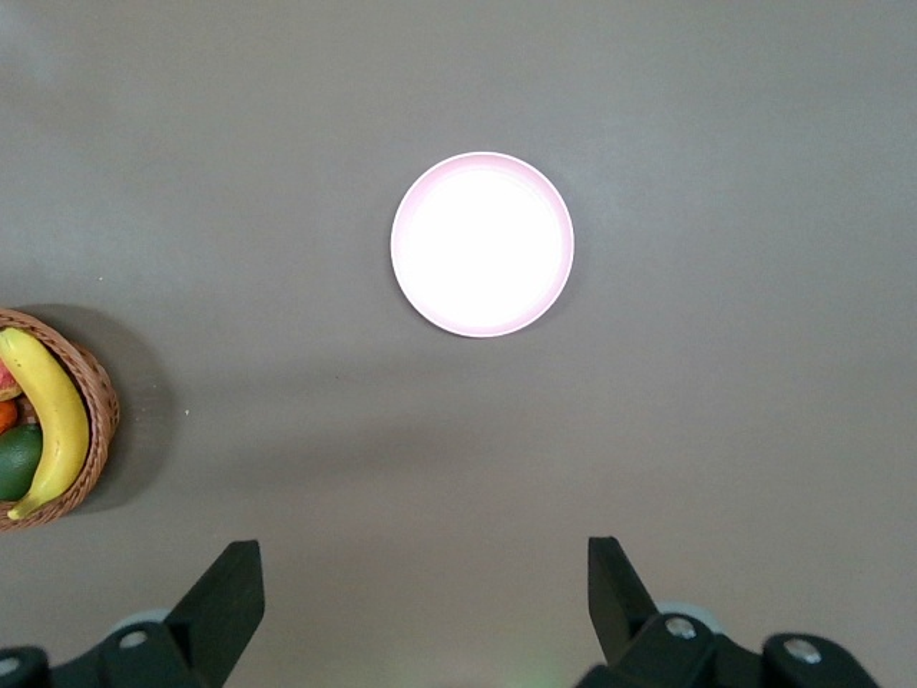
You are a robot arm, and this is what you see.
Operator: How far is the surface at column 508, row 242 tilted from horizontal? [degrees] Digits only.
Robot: 2
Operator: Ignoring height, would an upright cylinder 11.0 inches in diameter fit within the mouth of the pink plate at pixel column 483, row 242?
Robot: Nope.
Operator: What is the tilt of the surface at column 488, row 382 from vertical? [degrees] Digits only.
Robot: 90
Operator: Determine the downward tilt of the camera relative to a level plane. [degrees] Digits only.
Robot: 82
